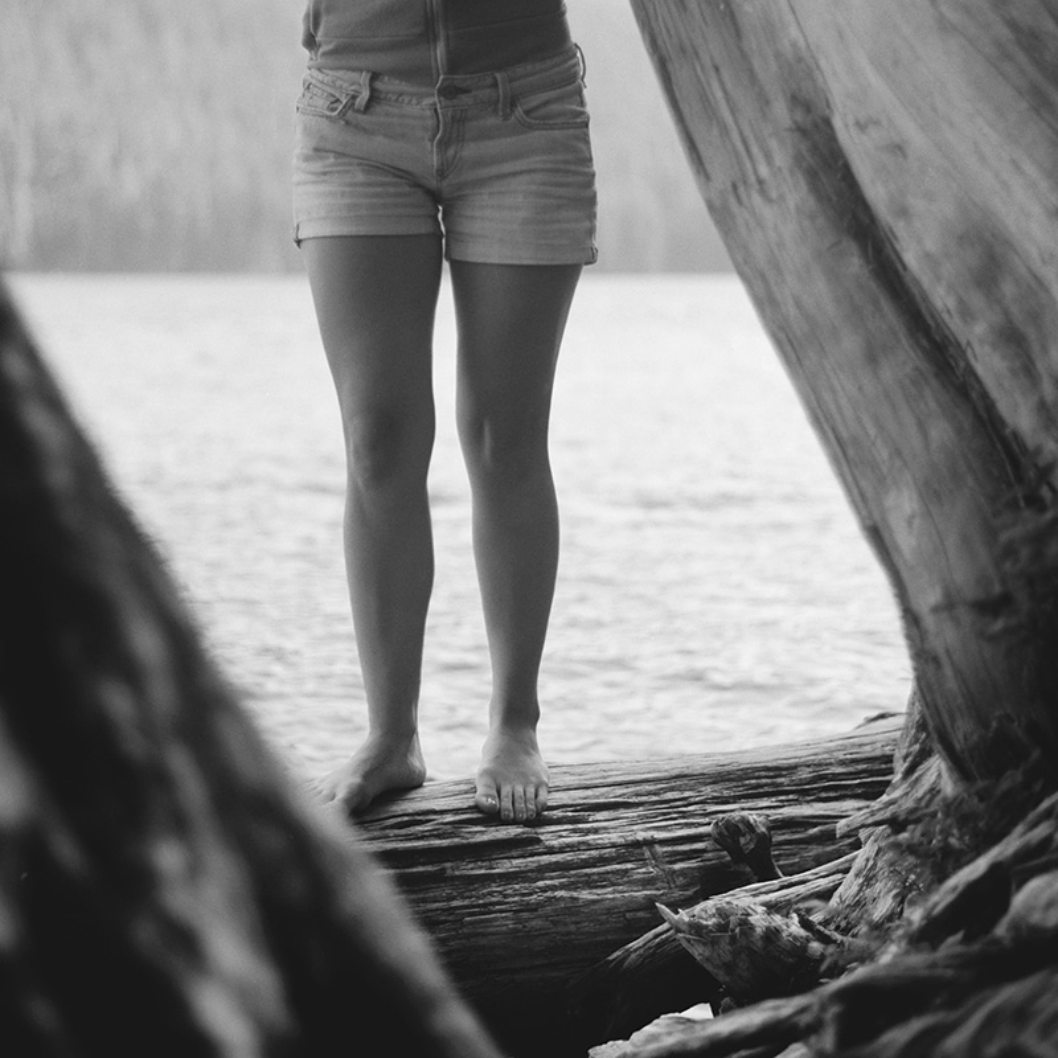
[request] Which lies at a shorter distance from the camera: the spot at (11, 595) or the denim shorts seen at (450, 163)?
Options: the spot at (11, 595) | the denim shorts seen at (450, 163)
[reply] the spot at (11, 595)
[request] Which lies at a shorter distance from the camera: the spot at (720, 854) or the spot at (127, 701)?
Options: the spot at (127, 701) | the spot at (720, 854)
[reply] the spot at (127, 701)
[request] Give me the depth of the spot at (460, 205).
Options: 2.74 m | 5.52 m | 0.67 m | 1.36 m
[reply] 2.74 m
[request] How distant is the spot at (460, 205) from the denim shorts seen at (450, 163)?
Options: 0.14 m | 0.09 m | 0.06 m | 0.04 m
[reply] 0.06 m
